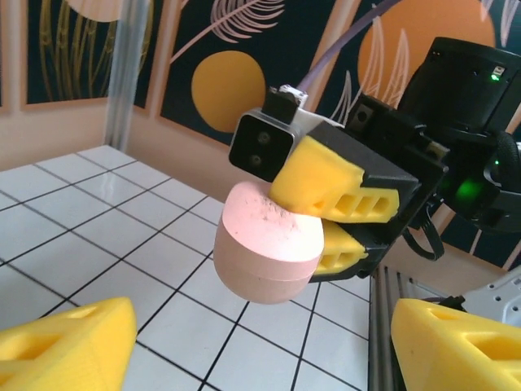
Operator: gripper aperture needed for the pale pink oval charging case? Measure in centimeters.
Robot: 3.9 cm
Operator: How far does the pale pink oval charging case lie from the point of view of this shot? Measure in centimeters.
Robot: 10.9 cm
